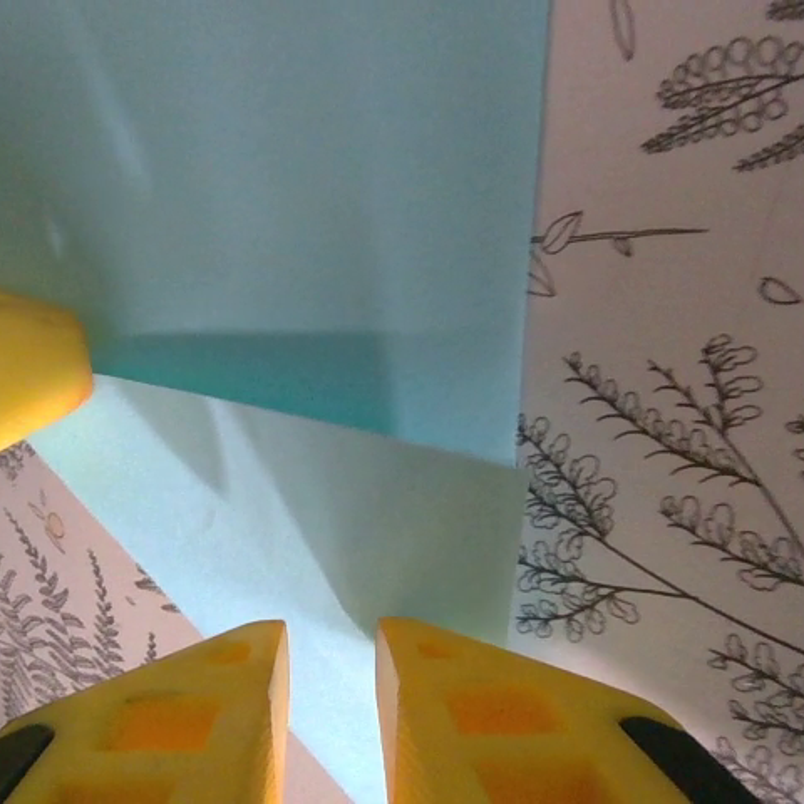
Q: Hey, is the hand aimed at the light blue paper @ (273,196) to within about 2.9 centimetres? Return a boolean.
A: False
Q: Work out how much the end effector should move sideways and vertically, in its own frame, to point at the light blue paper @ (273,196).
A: 0.9 centimetres to the left, then 5.7 centimetres up
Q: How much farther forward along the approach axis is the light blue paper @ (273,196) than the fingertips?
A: 4.4 centimetres
